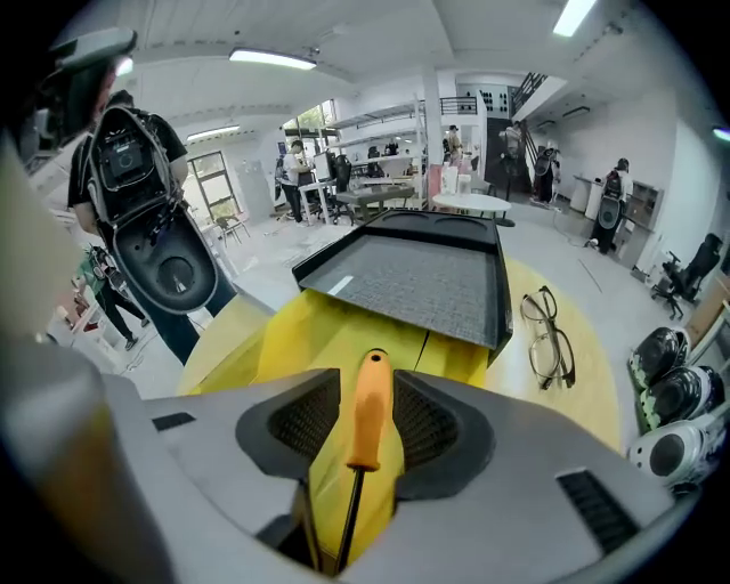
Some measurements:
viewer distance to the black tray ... 17.1 cm
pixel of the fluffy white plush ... no fluffy white plush in this image
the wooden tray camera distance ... not found
